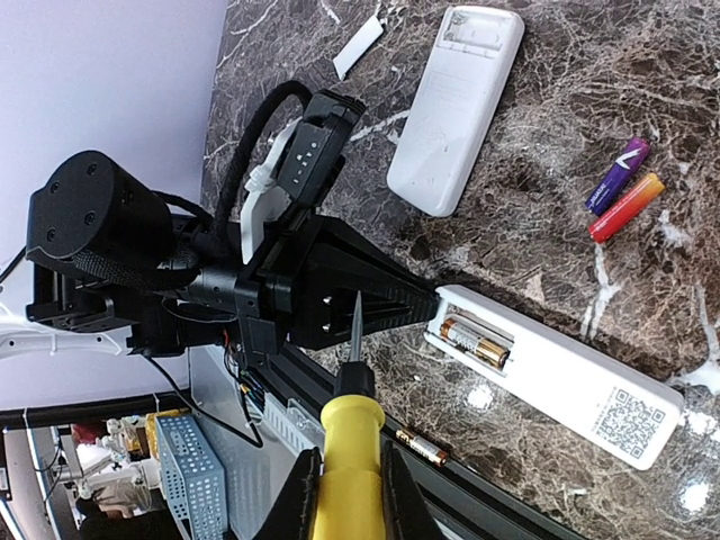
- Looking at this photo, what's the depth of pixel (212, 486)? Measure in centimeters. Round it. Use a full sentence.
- Pixel (212, 486) appears at a camera distance of 59 cm.
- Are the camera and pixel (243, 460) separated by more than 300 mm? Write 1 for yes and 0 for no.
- 1
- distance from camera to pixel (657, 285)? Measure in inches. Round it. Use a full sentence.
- In this image, the depth of pixel (657, 285) is roughly 5 in.
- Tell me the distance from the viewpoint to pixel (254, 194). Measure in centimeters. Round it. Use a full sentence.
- From the viewpoint of this photo, pixel (254, 194) is 18 cm away.
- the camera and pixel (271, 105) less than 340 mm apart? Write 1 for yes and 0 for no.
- 1
